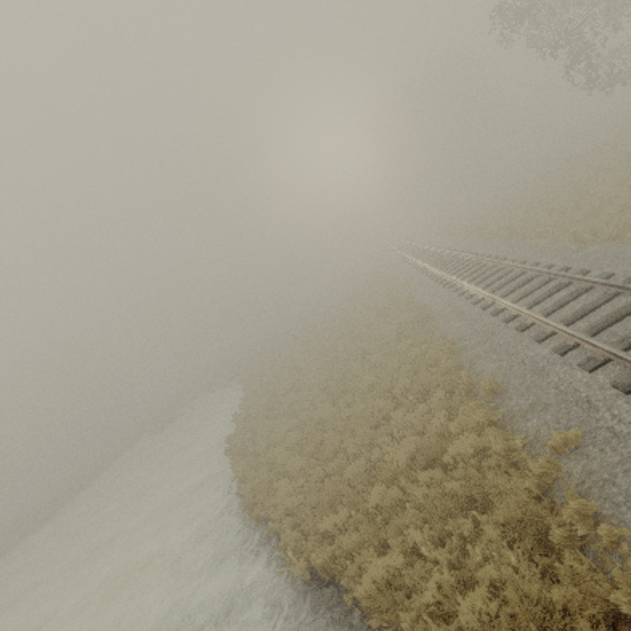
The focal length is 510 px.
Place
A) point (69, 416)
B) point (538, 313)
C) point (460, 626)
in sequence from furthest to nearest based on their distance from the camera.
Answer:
point (69, 416), point (538, 313), point (460, 626)

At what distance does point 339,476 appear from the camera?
12.9 m

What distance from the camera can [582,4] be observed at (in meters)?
24.0

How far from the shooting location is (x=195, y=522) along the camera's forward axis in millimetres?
18247

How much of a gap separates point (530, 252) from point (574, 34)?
12148mm

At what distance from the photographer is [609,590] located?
5.56 meters

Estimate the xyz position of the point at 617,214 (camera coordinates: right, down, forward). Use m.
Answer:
(9.84, -3.36, 17.04)

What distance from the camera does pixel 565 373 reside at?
9647 millimetres

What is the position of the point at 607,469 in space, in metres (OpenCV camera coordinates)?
(3.80, 1.99, 7.00)

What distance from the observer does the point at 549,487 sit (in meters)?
7.69

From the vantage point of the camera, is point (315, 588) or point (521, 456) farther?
point (315, 588)

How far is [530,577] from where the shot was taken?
6.44 meters

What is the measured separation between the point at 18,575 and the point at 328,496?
92.9ft

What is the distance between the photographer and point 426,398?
1420cm

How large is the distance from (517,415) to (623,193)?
15.0m

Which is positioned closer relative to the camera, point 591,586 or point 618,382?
point 591,586

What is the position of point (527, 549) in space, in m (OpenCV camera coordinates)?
(2.77, 3.06, 7.07)

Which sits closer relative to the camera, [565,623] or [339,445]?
[565,623]

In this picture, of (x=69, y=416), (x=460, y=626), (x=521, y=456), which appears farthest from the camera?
(x=69, y=416)

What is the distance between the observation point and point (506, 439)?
360 inches

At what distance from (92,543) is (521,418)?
974 inches
